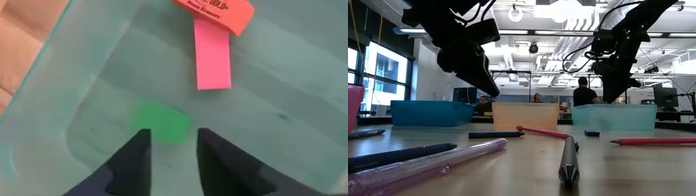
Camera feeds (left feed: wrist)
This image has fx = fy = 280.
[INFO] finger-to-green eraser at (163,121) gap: 8 cm
